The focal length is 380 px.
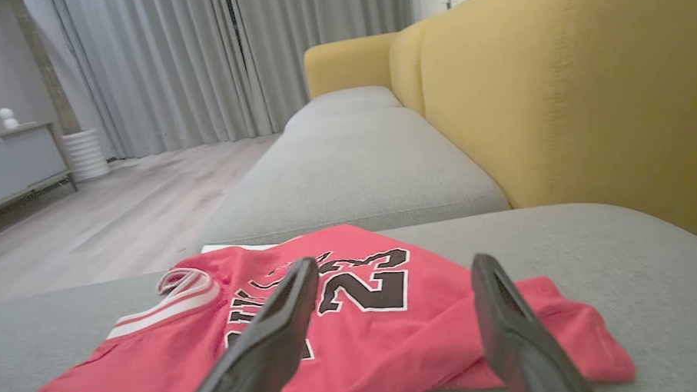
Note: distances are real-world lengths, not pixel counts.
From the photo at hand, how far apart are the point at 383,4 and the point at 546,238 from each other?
347.5 cm

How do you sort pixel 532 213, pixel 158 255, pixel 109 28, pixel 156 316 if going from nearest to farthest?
pixel 156 316 < pixel 532 213 < pixel 158 255 < pixel 109 28

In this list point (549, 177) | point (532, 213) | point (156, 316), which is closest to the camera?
point (156, 316)

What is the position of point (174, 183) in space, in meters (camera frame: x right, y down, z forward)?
(-1.085, -0.071, 2.533)

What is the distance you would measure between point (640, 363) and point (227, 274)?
1.173ft

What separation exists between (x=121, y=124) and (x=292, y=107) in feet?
5.129

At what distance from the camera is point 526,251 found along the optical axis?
0.356 meters

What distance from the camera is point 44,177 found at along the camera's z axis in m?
2.577

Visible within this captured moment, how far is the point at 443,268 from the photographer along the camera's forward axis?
0.941 ft

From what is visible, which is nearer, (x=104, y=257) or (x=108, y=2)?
(x=104, y=257)

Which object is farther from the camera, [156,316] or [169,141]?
[169,141]

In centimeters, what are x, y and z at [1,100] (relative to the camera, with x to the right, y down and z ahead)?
(-234.3, -64.2, 281.2)

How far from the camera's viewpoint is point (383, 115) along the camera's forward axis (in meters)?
1.396

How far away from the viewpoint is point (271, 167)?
3.037 ft

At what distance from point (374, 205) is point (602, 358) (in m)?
0.458

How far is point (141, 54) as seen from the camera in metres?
3.572

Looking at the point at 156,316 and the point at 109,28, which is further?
the point at 109,28

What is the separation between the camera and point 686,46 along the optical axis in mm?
482

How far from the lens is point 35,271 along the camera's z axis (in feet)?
5.217

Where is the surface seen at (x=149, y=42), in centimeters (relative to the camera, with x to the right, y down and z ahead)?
(-167.5, -128.9, 352.9)

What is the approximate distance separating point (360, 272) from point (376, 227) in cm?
32.2

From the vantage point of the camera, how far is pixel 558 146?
0.553 m

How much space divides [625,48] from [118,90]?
4.031m
